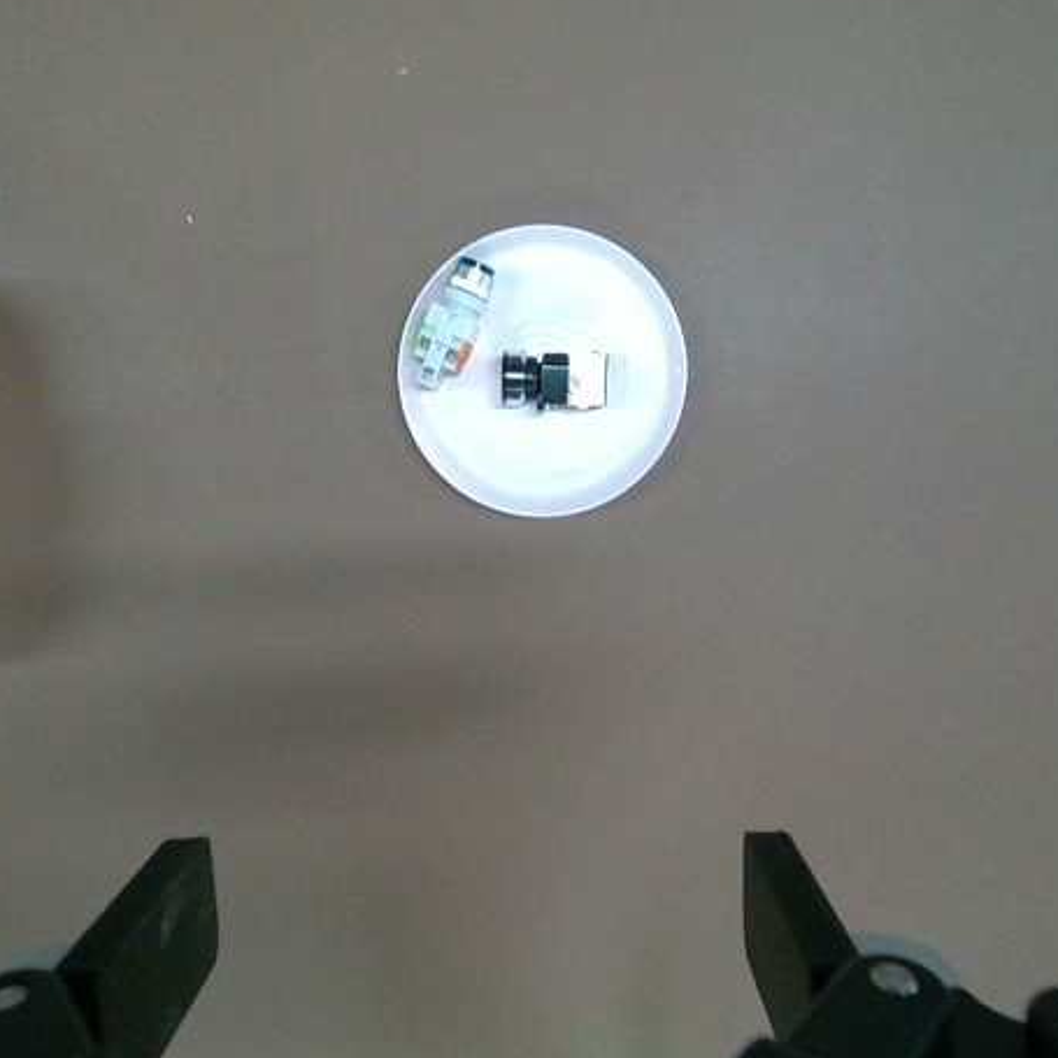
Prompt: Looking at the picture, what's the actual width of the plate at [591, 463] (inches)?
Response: 7.3 inches

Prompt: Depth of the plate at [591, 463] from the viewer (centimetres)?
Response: 59.6 centimetres

